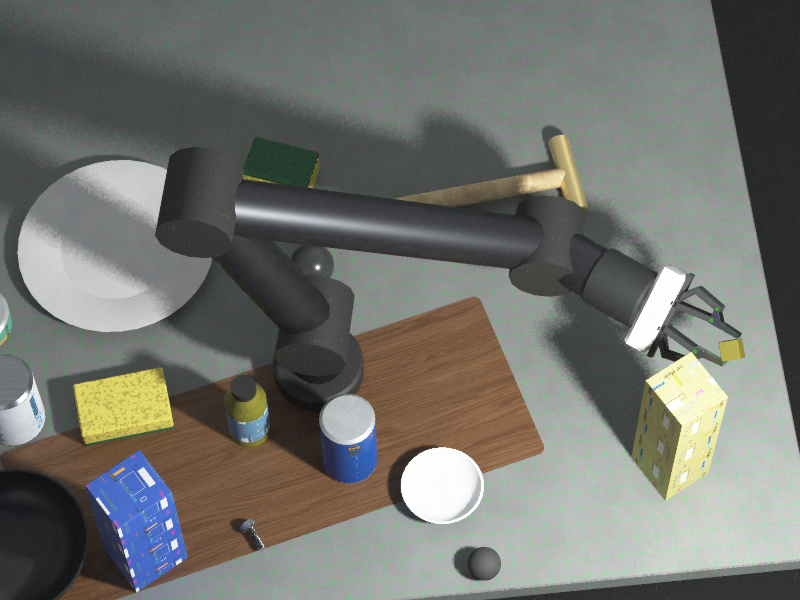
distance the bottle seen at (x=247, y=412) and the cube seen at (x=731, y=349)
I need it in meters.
0.58 m.
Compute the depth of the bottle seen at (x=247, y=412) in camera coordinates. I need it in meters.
2.83 m.
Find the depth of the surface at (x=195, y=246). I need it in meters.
2.60 m.
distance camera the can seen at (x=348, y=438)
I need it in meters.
2.78 m.
